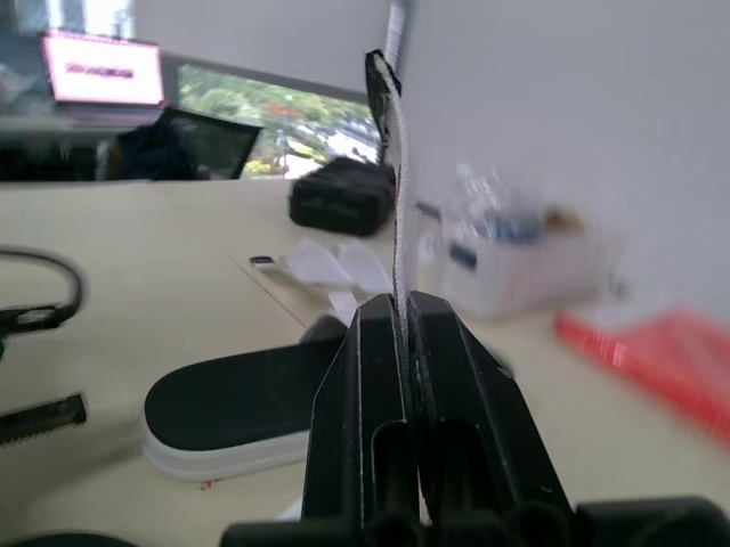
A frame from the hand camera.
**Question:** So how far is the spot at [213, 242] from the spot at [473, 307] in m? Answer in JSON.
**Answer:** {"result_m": 0.295}

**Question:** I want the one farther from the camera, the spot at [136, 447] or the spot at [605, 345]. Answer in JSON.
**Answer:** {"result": "spot at [605, 345]"}

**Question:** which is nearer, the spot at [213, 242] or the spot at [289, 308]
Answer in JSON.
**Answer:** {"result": "spot at [289, 308]"}

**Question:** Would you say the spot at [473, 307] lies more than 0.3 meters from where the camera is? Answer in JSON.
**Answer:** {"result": true}

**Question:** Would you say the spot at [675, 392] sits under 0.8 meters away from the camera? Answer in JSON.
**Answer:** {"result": true}

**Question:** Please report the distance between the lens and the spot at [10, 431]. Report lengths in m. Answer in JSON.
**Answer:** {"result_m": 0.223}

